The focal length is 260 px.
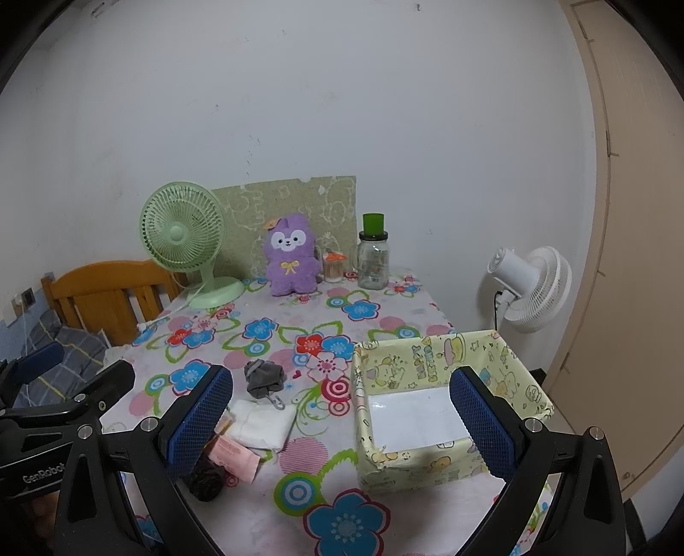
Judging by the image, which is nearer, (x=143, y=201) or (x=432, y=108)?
(x=432, y=108)

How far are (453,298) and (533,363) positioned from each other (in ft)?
2.423

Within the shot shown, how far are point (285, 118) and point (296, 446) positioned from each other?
742 millimetres

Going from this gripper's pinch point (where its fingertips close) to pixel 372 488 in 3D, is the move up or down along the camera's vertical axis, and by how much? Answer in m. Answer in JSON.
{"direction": "down", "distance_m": 0.150}

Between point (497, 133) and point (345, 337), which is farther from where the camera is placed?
point (497, 133)

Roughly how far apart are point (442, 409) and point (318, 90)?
0.781 meters

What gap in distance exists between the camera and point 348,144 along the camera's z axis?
0.640 meters

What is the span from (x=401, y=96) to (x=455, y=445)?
0.796 meters

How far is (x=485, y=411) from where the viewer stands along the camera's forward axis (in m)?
0.077

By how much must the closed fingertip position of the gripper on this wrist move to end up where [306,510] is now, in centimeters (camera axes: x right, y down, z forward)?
(-3.5, 18.7, 7.3)

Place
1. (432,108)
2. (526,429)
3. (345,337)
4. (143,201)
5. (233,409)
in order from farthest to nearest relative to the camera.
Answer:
(143,201) > (432,108) > (345,337) > (233,409) > (526,429)

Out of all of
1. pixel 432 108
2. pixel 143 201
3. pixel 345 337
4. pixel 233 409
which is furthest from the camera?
pixel 143 201

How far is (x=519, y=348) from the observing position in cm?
100.7

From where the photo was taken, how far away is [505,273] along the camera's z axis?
2.133 ft

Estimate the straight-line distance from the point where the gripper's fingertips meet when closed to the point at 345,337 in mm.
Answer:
361

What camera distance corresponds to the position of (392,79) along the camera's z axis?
0.554 m

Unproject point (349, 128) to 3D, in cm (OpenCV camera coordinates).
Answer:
(2.6, -45.0, 62.0)

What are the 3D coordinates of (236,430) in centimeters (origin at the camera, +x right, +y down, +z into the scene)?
(-12.6, 16.6, 27.2)

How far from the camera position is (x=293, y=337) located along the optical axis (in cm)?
49.2

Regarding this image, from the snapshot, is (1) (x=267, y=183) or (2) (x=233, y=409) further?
(1) (x=267, y=183)

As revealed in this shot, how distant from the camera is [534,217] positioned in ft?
2.425

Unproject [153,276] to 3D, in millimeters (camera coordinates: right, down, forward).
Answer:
(-615, -54, 712)

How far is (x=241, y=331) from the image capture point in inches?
20.43

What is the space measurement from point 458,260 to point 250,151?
719 millimetres

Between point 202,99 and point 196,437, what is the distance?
2.773ft

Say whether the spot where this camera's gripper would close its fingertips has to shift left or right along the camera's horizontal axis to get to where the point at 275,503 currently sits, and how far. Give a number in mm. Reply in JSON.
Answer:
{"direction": "left", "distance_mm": 70}

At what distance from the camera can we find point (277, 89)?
0.553 meters
